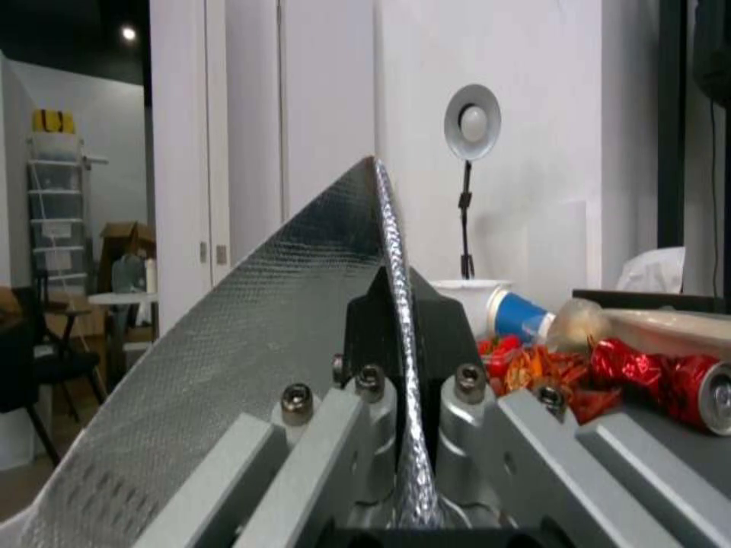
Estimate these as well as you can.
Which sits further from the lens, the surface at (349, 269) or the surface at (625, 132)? It would be the surface at (625, 132).
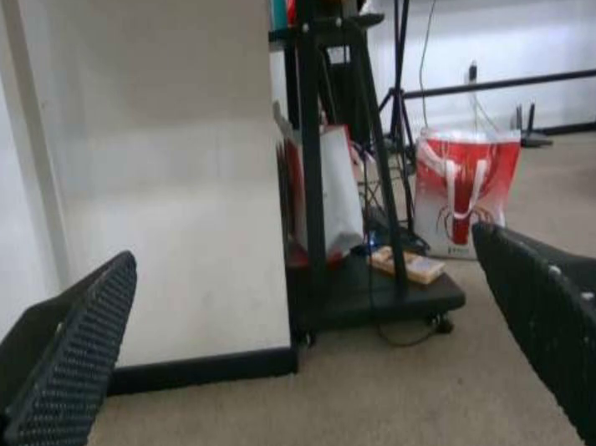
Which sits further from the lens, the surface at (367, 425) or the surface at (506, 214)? It would be the surface at (506, 214).
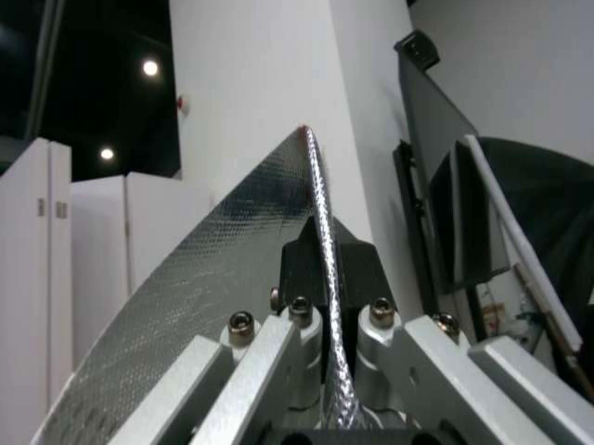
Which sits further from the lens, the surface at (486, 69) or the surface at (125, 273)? It would be the surface at (486, 69).
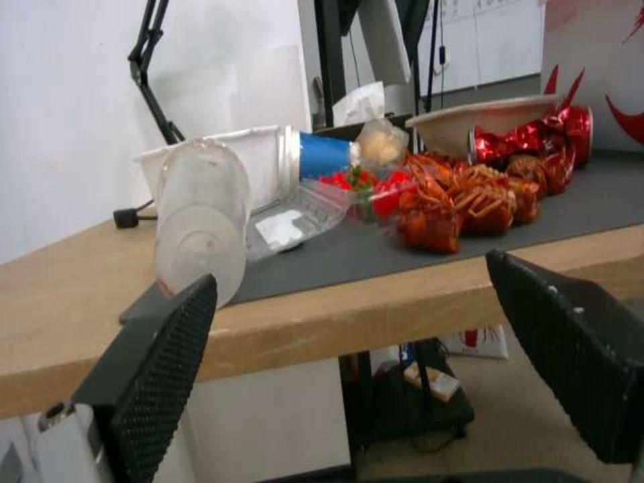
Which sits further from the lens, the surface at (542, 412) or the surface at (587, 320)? It would be the surface at (542, 412).
